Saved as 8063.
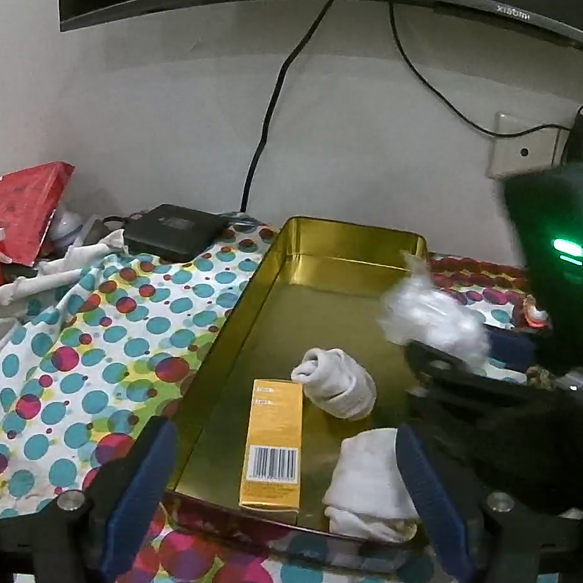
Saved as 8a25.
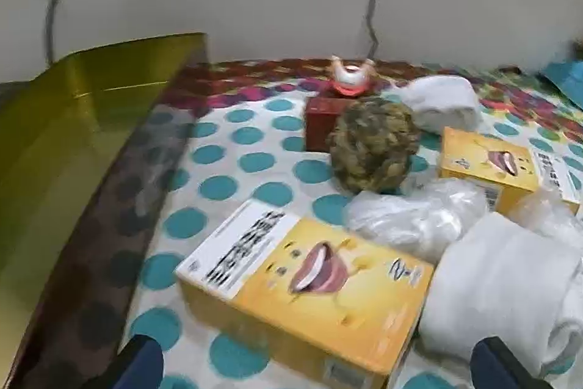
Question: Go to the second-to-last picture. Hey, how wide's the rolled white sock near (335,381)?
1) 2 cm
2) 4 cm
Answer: 2

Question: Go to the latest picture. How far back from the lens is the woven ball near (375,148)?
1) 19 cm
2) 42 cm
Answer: 1

